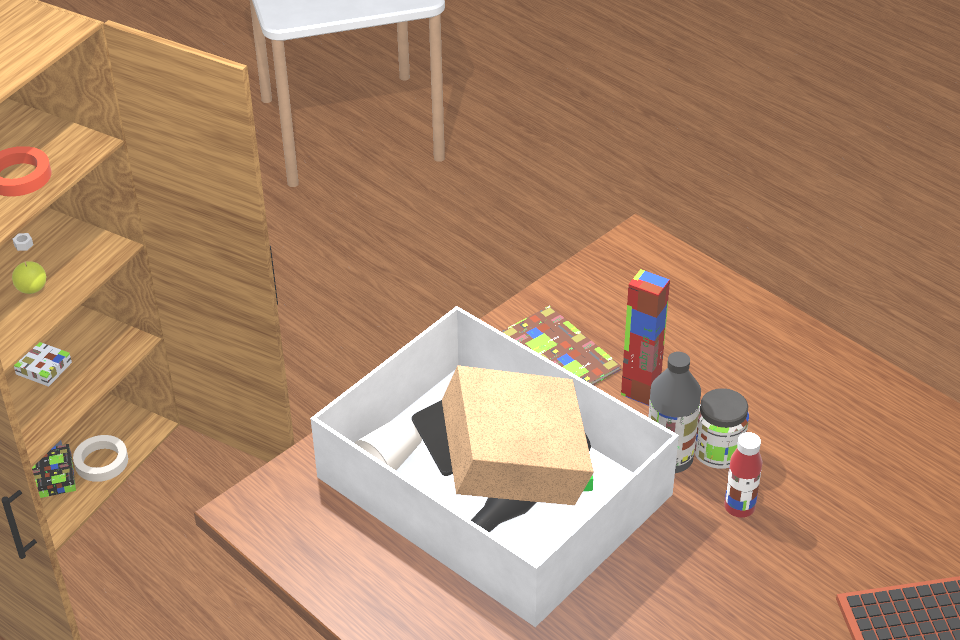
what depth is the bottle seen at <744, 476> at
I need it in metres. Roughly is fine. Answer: The estimated depth of the bottle seen at <744, 476> from the camera is 2.2 m.
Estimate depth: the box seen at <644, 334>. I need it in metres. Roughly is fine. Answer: The scene depth at the box seen at <644, 334> is 2.3 m.
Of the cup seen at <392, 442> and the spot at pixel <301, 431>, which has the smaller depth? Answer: Of the two, the cup seen at <392, 442> and the spot at pixel <301, 431>, the one nearest the camera is the cup seen at <392, 442>.
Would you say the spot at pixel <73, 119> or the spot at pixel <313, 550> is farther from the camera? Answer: Of the spot at pixel <73, 119> and the spot at pixel <313, 550>, the one farther from the camera is the spot at pixel <73, 119>.
